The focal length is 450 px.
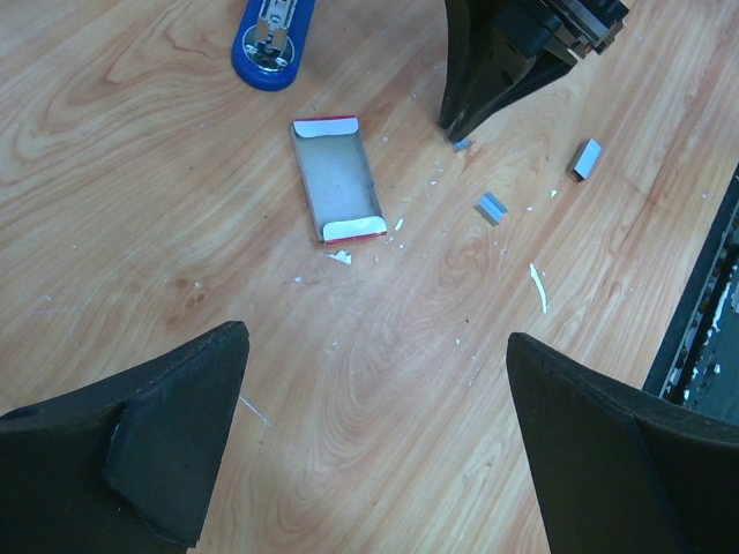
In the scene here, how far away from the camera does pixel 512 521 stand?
0.27 meters

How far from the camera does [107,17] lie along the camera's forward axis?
0.23m

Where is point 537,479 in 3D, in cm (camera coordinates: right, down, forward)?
(4.2, 5.2, 11.7)

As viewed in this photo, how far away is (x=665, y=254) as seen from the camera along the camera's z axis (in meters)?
0.35

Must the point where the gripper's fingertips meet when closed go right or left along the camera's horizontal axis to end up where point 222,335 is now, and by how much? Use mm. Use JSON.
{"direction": "left", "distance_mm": 44}

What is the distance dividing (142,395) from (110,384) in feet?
0.03

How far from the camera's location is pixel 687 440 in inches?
2.46

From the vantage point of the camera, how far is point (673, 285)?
13.73 inches

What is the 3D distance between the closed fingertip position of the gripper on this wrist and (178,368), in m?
0.07

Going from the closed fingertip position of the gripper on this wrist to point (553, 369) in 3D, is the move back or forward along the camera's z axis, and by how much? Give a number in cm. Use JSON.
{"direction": "back", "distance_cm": 4.1}

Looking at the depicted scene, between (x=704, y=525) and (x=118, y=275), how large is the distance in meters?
0.23

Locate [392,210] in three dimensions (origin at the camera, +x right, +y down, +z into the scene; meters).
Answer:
(0.009, -0.042, 0.272)

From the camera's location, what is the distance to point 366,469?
24.1 centimetres

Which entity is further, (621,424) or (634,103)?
(634,103)

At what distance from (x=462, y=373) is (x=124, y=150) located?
0.22 meters

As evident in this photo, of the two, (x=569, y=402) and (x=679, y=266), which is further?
(x=679, y=266)

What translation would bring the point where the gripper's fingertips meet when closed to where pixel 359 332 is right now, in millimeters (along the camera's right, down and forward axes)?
(-9, 10, 103)

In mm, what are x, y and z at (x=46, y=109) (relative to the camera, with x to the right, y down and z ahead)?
(-159, -83, 214)

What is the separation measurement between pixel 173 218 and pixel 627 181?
12.85 inches

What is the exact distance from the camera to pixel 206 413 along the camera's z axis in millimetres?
116

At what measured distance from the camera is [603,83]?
35.9 cm

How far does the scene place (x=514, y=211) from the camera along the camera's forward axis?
1.002ft

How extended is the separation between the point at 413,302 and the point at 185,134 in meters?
0.15

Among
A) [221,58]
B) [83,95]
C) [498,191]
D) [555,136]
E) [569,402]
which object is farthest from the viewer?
[555,136]

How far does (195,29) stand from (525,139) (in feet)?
0.73

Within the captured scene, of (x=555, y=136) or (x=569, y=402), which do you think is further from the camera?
(x=555, y=136)

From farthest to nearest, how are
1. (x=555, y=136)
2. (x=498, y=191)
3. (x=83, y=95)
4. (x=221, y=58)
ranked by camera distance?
1. (x=555, y=136)
2. (x=498, y=191)
3. (x=221, y=58)
4. (x=83, y=95)
